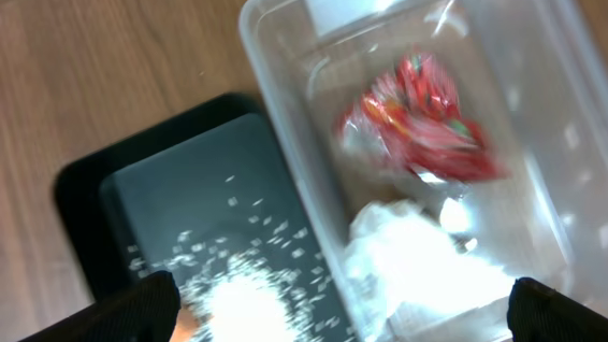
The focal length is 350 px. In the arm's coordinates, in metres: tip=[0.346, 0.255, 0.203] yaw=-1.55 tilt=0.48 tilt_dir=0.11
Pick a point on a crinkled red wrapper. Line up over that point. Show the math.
Crinkled red wrapper: at (404, 132)
Where the gripper would land: (352, 223)
Offset right in the image ≈ 0.036 m
Offset up in the image ≈ 0.063 m
Image right, in the arm's axes = (cos(yaw), sin(yaw)) = (cos(-1.55), sin(-1.55)) = (0.021, -1.000)
Image up, in the arm's axes = (-sin(yaw), cos(yaw)) = (1.000, 0.021)
Move = offset right × image right + offset up × image up = 0.036 × (0.021, -1.000) + 0.063 × (1.000, 0.021) = (0.064, -0.035) m
Target = tip + move = (0.346, 0.255) + (0.064, -0.035) = (0.410, 0.220) m
Length of the move = √(0.064² + (-0.035)²) = 0.073 m
Lined up to begin with (within 0.02 m)? 0.073 ≥ 0.02, so no
